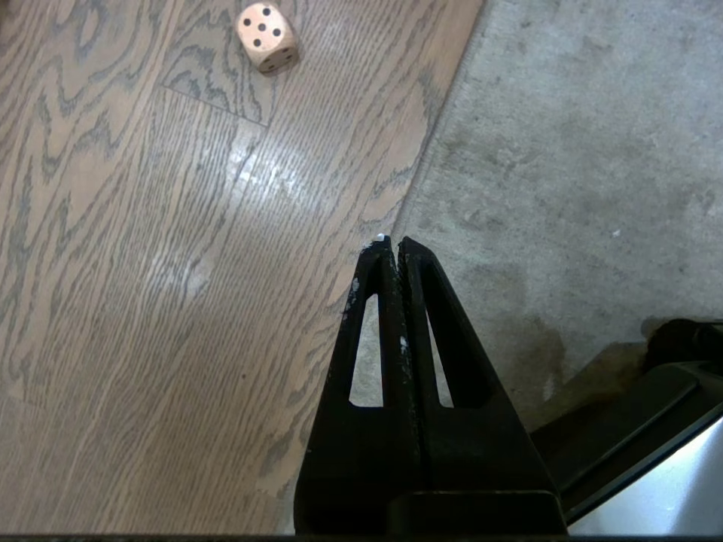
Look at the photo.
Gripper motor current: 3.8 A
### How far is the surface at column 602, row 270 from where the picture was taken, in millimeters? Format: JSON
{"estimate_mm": 539}

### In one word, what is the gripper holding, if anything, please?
Nothing

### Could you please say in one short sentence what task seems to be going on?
The robot seems to be getting ready to pick up the die.

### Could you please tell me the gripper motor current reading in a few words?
3.8 A

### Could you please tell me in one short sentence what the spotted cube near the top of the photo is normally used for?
It is normally rolled to get a random number in games.

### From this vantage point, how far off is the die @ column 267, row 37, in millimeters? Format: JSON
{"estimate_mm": 470}

